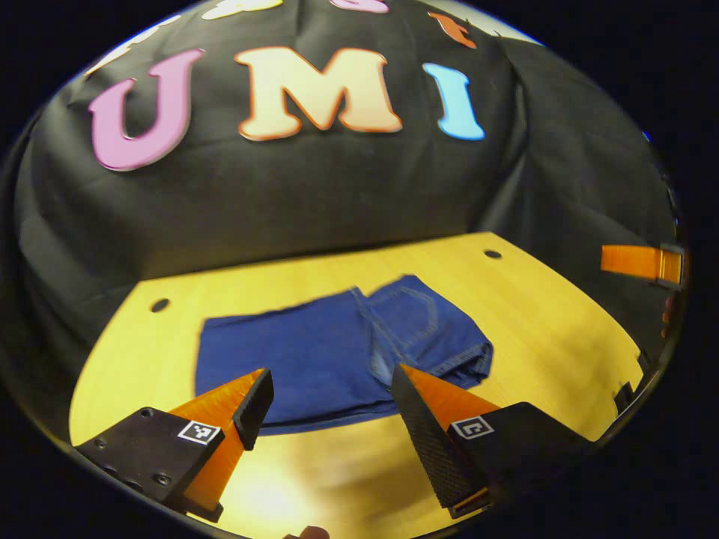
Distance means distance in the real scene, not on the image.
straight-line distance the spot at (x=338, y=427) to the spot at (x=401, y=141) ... 23.1 in
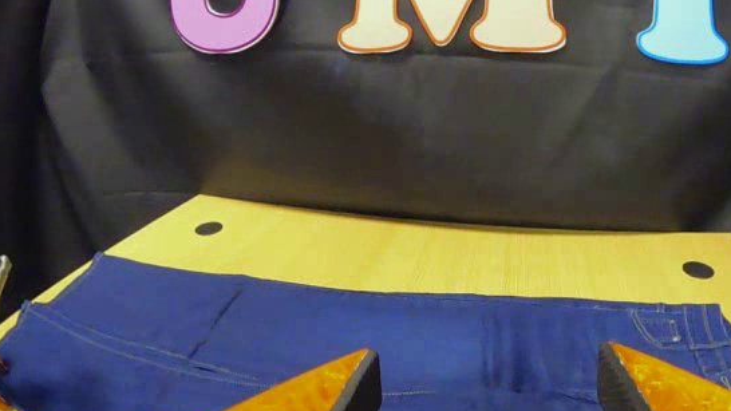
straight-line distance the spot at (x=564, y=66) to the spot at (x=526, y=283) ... 15.5 in
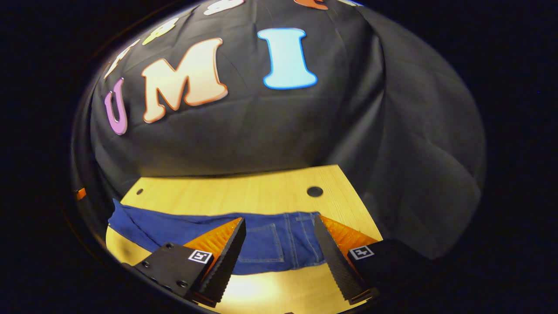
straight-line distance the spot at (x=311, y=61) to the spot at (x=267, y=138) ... 13.4 in
